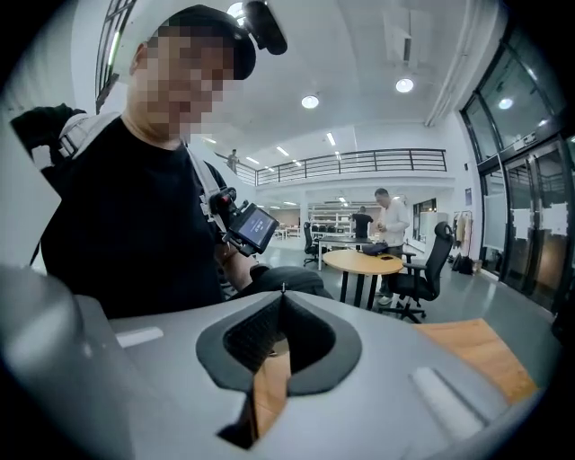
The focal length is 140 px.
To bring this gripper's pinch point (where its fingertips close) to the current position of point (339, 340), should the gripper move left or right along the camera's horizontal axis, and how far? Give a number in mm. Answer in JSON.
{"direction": "right", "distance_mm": 30}

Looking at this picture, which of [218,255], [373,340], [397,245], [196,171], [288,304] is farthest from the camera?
[397,245]

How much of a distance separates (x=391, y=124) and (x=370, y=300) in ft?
15.470

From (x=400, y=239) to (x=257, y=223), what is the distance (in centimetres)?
200.9

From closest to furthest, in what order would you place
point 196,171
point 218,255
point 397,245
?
point 196,171 → point 218,255 → point 397,245

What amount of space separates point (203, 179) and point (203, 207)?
0.068m

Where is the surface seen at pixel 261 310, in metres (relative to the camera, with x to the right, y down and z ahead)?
(-0.014, 0.053, 0.077)

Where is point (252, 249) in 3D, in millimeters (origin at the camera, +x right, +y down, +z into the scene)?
(-67, 49, 275)

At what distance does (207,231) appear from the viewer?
0.231 metres

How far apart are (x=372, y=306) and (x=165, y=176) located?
2.172 meters

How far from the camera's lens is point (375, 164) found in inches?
131.65

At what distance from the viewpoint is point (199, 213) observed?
0.225 m

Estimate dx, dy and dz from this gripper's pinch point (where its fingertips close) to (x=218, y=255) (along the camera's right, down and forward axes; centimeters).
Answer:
(-17.4, 3.0, 24.2)

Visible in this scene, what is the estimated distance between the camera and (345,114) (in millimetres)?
3099

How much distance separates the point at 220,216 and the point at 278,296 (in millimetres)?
238

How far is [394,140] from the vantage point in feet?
9.684

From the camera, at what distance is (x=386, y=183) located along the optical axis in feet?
10.691

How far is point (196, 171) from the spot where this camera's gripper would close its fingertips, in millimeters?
280

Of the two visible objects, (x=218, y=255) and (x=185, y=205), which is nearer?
(x=185, y=205)

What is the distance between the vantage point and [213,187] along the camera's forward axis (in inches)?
10.78

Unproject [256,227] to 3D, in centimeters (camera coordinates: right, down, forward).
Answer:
(-6.1, 0.5, 29.1)

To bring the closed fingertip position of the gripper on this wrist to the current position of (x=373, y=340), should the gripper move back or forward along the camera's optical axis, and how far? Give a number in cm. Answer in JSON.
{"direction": "back", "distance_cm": 6.6}

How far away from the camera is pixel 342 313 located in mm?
67

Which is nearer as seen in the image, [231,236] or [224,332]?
[224,332]

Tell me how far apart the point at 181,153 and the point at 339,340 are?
331 millimetres

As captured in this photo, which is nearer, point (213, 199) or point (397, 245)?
point (213, 199)

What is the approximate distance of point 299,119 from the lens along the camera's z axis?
342.2 cm
